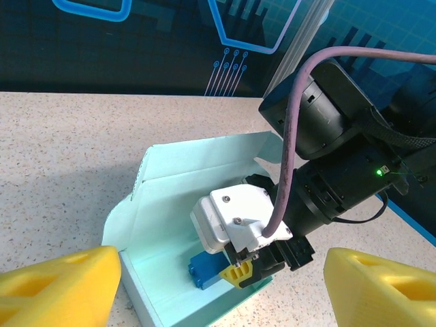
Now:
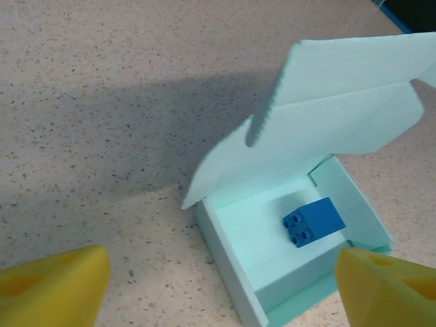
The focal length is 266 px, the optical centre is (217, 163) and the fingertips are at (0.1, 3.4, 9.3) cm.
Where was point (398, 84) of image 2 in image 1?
[243, 162]
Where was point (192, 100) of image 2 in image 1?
[119, 181]
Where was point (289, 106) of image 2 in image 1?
[162, 179]
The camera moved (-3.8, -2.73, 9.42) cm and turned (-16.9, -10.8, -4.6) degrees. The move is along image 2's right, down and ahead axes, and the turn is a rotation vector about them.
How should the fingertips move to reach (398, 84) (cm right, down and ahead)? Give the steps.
Same point in image 1: (243, 162)
Lens distortion: small
Without the rotation = (243, 162) rotated by (16.9, 10.8, 4.6) degrees = (301, 84)
Shift in x = 301 - 398 = -97 px
Pixels from centre = 301 - 217 = 84 px
Depth = (focal length * move right - pixels from centre * move ahead) / shift = (266 * (-3.8) - 84 * 9.42) / (-97) = (-1010.8 - 791.28) / (-97) = -1802.08 / (-97) = 18.6 cm
Right of the camera ~ 12.8 cm
Down from the camera ~ -5.6 cm
From the fingertips = (right, down, depth) - fingertips = (12.8, -5.6, 18.6) - (0.1, 3.4, 9.3) = (12.7, -9.0, 9.3) cm
Between the fingers? no
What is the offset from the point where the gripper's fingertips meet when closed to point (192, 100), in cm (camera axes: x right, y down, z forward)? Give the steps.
Same point in image 1: (119, 181)
Lens distortion: small
Without the rotation = (119, 181) rotated by (16.9, 10.8, 4.6) degrees = (173, 97)
Shift in x = 173 - 192 = -19 px
Pixels from centre = 173 - 217 = -44 px
Depth = (focal length * move right - pixels from centre * move ahead) / shift = (266 * (-3.8) - (-44) * 9.42) / (-19) = (-1010.8 - (-414.48)) / (-19) = -596.32 / (-19) = 31.4 cm
Right of the camera = (x - centre x) * depth / focal length = (192 - 217) * 31.4 / 266 = -3.0 cm
Down from the camera = (y - centre y) * depth / focal length = (100 - 163) * 31.4 / 266 = -7.4 cm
From the fingertips = (right, down, depth) - fingertips = (-3.0, -7.4, 31.4) - (0.1, 3.4, 9.3) = (-3.1, -10.8, 22.1) cm
Between the fingers? no
